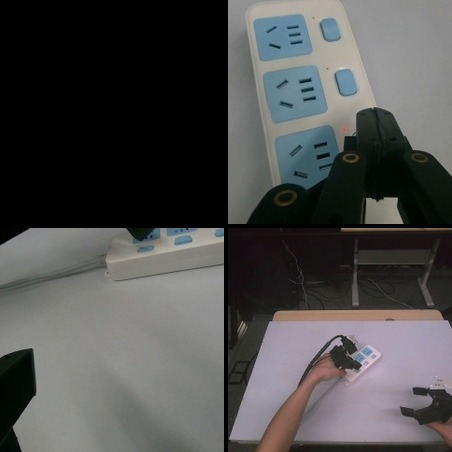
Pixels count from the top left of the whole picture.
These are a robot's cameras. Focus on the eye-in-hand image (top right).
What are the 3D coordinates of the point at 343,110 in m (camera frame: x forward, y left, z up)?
(0.129, -0.002, 0.001)

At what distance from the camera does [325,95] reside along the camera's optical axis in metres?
0.13

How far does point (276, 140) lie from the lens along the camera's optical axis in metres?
0.12

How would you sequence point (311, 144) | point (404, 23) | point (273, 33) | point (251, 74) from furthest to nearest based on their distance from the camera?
point (404, 23)
point (251, 74)
point (273, 33)
point (311, 144)

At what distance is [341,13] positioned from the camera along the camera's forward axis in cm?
15.2

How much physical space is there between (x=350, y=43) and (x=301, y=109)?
0.06 metres

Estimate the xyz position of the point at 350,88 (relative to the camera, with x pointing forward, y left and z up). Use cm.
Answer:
(13.3, -0.7, 1.6)

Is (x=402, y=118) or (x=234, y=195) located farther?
(x=402, y=118)

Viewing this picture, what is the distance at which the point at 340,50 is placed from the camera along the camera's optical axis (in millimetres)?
142

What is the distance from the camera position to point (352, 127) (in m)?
0.13

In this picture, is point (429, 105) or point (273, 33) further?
point (429, 105)

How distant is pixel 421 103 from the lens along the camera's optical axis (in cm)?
16.7

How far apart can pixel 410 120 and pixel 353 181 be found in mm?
115

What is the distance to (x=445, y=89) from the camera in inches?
6.81

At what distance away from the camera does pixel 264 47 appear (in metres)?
0.14

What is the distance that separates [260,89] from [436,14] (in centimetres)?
18.2

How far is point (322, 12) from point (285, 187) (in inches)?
5.13
